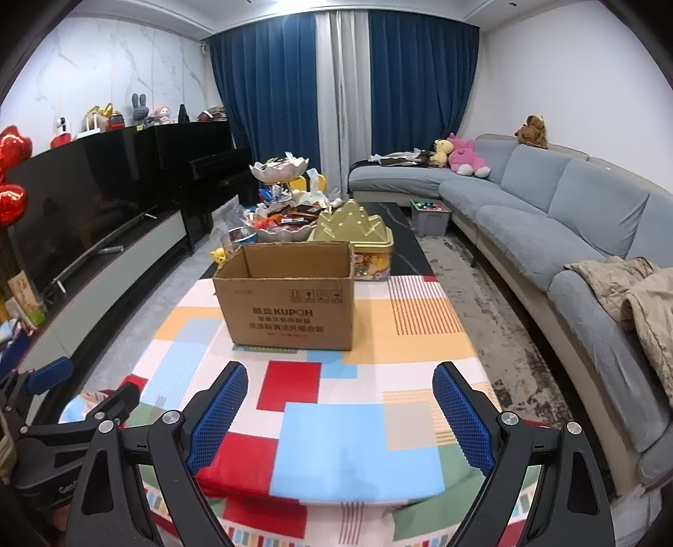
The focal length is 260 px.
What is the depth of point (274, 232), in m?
0.687
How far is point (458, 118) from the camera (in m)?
2.241
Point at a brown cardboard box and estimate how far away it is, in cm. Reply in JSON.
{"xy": [281, 295], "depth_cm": 40.1}
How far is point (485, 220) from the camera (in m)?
1.179
